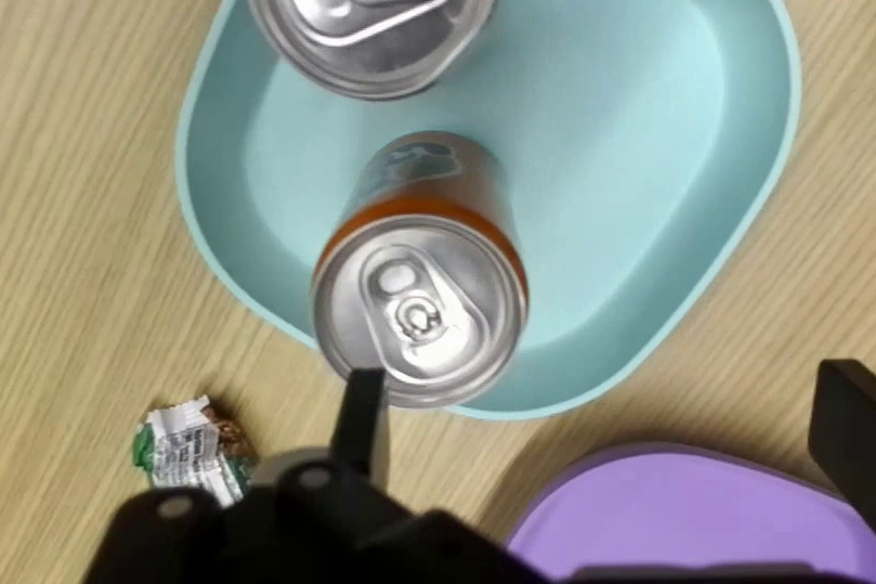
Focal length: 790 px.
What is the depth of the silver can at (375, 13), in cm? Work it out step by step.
Actual span ≈ 5.2 cm
Endpoints: (251, 13), (491, 13)
Span in the image = 491 - 251 = 240 px
Depth = focal length · actual span / span in the image = 790 · 5.2 / 240 = 17.1 cm
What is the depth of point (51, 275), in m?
0.319
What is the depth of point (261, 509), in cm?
11.5
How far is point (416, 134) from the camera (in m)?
0.285
